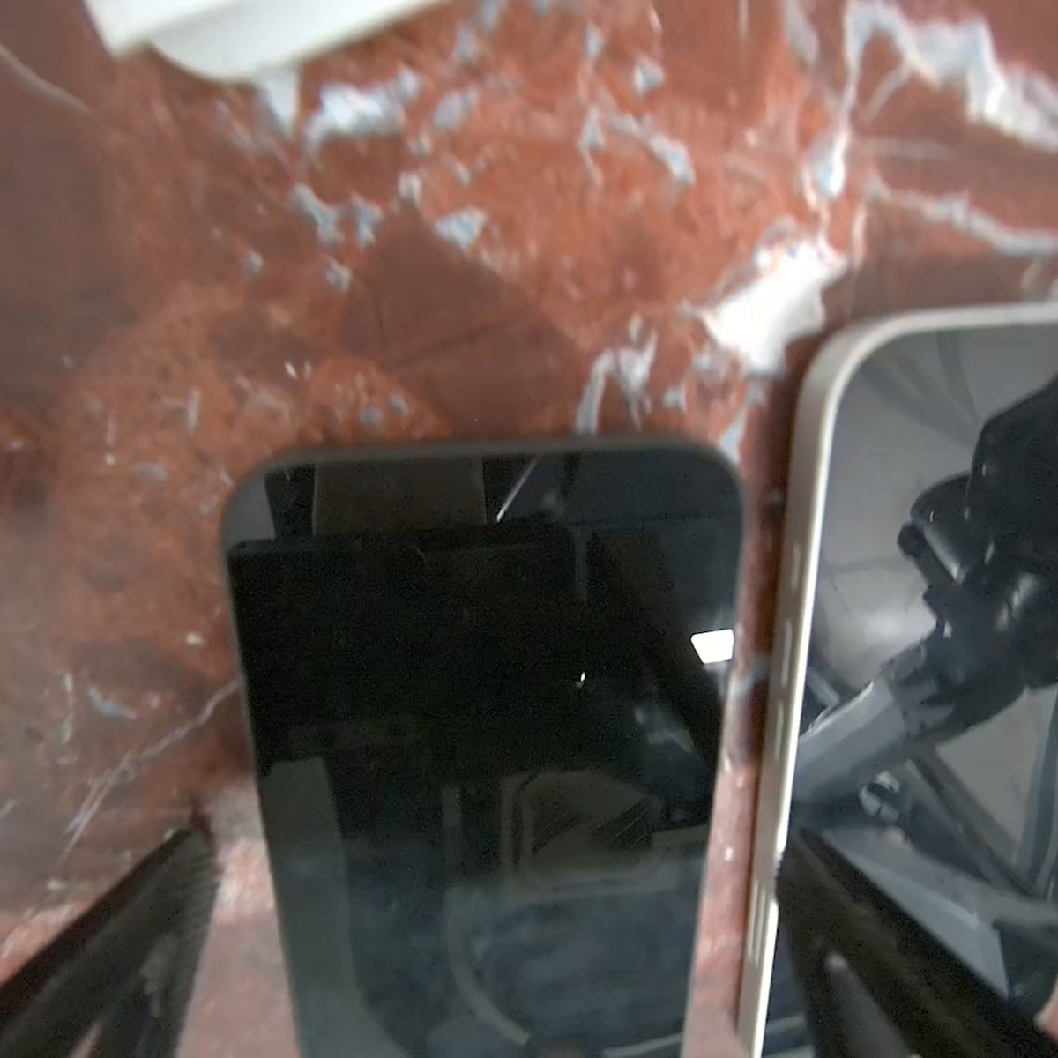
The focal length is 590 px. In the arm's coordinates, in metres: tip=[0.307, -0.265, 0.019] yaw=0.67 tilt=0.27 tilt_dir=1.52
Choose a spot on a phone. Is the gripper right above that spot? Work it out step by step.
Phone: at (473, 716)
Where the gripper would land: (490, 849)
Gap right in the image ≈ -0.003 m
Gap up in the image ≈ 0.024 m
Image right, in the arm's axes = (cos(yaw), sin(yaw)) = (cos(0.67), sin(0.67)) = (0.784, 0.621)
Image up, in the arm's axes = (-sin(yaw), cos(yaw)) = (-0.621, 0.784)
Move = gap right · image right + gap up · image up = -0.003 · (0.784, 0.621) + 0.024 · (-0.621, 0.784) = (-0.017, 0.017) m
Goal = tip + move = (0.307, -0.265) + (-0.017, 0.017) = (0.290, -0.248) m
Length of the move = √((-0.017)² + 0.017²) = 0.024 m
Lined up (within 0.02 m)? 0.024 ≥ 0.02, so no
